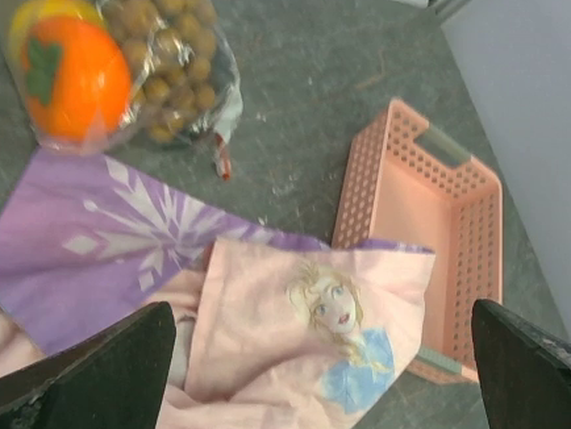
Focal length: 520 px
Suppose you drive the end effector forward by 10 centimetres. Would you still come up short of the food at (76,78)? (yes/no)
Yes.
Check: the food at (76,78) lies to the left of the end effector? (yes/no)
Yes.
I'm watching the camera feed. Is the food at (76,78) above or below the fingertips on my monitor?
Above.
